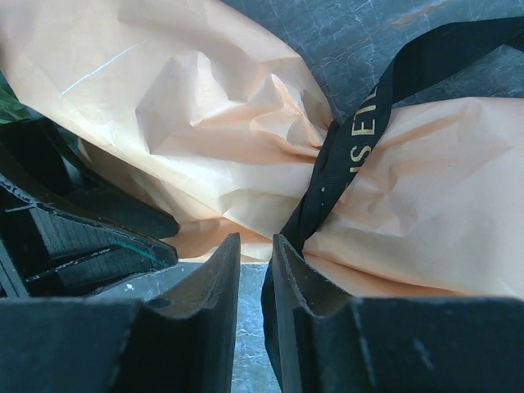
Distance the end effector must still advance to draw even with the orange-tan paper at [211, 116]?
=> 5.0 cm
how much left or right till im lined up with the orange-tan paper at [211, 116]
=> Left: 2.1 cm
